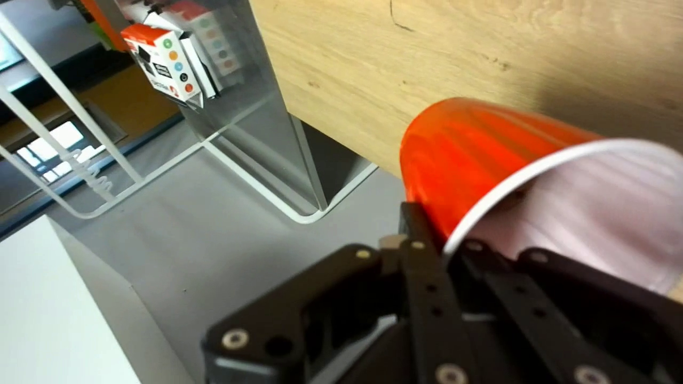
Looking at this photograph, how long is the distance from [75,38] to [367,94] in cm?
231.8

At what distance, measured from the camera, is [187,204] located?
133.5cm

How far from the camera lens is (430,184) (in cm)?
15.4

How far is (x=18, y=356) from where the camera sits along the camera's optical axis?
0.72 m

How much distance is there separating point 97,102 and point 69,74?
265 mm

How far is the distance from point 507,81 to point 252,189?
100.4 cm

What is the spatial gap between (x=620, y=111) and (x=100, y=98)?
2.36m

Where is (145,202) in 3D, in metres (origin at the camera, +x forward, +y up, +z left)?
(1.425, -0.037, 0.723)

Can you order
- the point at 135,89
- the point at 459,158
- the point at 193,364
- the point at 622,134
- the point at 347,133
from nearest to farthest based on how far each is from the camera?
the point at 193,364 < the point at 459,158 < the point at 622,134 < the point at 347,133 < the point at 135,89

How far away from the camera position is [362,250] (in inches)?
4.77

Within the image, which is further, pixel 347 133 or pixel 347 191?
pixel 347 191

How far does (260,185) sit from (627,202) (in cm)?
109.6

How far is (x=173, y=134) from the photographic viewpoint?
5.512ft

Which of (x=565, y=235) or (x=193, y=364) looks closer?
(x=193, y=364)

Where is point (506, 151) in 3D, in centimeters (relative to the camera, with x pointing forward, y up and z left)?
(12.9, 1.3, -5.3)

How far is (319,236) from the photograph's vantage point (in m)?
1.09

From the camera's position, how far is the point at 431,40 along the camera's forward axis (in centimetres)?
39.0

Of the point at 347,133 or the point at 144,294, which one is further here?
the point at 144,294

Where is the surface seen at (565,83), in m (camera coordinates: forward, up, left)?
(0.318, 0.088, -0.179)

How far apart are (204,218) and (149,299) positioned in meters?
0.28

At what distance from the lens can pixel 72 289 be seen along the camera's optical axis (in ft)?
2.61

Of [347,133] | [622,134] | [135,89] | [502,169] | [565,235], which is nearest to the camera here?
[502,169]

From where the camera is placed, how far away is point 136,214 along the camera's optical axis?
140.2 cm
